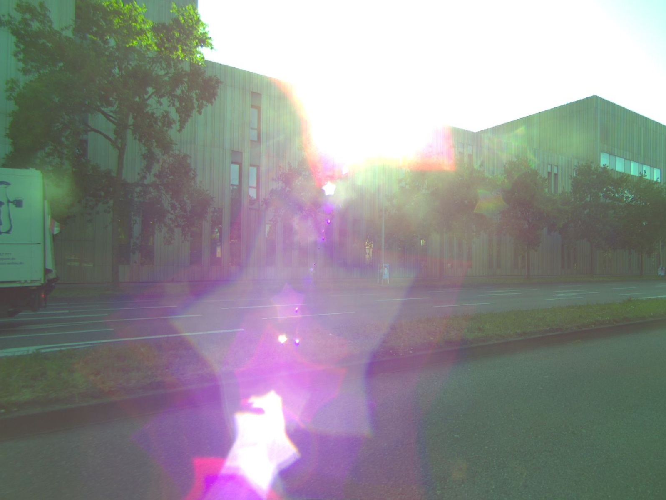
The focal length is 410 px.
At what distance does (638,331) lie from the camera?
8.48 meters

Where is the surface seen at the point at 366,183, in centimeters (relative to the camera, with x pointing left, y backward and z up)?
(-269, -3338, 513)

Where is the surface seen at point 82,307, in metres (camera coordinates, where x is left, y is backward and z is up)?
(7.25, -11.56, -1.60)

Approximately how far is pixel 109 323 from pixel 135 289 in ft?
29.8

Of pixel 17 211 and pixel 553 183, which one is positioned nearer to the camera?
pixel 17 211

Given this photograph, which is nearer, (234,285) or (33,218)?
(33,218)

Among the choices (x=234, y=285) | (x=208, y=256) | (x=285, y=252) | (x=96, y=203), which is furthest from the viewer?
(x=285, y=252)

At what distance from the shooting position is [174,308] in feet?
37.5

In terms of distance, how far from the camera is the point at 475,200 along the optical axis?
83.3ft

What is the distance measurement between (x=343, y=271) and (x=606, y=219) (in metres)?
25.7

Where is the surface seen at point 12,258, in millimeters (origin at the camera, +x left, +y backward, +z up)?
(5874, -7268, -147)

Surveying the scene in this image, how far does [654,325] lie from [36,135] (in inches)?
708

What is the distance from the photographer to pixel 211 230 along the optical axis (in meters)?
26.3

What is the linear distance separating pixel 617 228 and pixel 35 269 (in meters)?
50.8

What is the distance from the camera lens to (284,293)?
1749 cm

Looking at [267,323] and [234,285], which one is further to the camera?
[234,285]

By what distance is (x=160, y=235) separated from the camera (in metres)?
24.6

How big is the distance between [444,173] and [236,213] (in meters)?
13.6

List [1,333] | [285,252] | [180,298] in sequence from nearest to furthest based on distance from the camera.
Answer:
1. [1,333]
2. [180,298]
3. [285,252]

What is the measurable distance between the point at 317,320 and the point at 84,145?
810 inches

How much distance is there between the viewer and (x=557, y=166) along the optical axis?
49.2 metres

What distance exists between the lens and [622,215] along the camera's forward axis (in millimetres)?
44694

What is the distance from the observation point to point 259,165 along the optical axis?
28248mm
